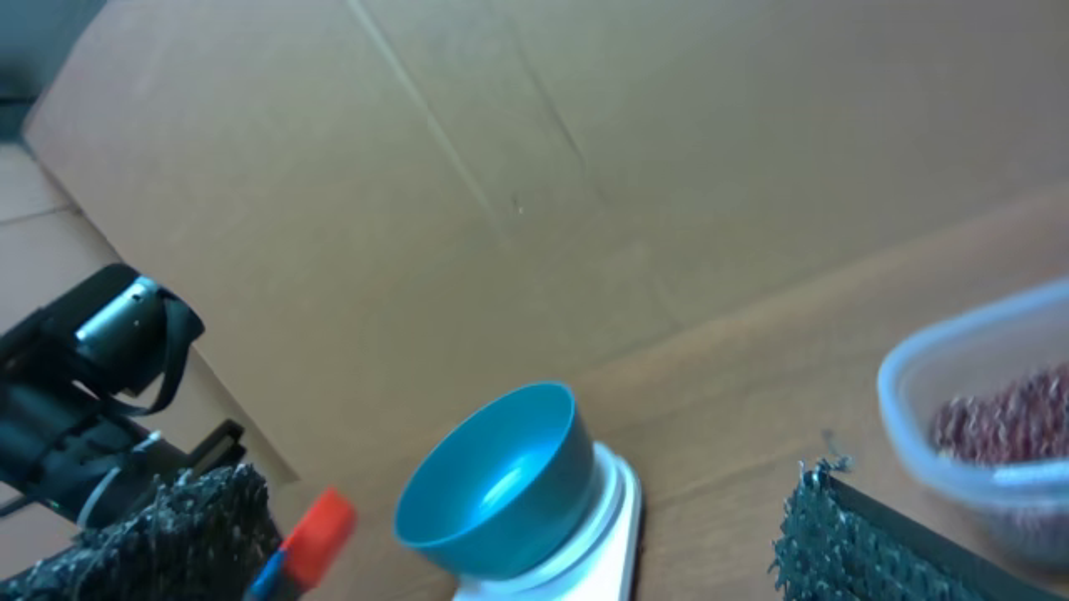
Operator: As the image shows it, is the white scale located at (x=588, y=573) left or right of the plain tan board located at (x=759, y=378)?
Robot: left
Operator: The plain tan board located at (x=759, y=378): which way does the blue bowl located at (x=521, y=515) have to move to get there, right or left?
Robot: right
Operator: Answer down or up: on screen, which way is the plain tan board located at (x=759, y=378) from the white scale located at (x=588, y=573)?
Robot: up
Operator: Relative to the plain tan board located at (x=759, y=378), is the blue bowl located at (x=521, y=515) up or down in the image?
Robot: down
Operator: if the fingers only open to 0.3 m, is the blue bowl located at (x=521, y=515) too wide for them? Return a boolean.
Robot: false
